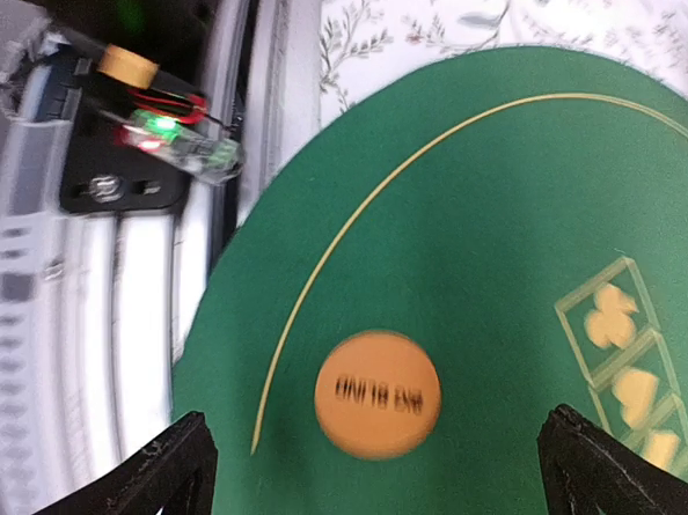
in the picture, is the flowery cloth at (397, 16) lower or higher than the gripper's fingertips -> higher
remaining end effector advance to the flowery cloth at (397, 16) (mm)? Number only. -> 166
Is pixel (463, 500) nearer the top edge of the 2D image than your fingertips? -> no
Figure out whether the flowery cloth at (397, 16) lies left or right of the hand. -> right
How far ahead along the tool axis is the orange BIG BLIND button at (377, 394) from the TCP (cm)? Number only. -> 4
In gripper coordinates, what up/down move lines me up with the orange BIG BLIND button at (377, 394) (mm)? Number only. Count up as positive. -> -31
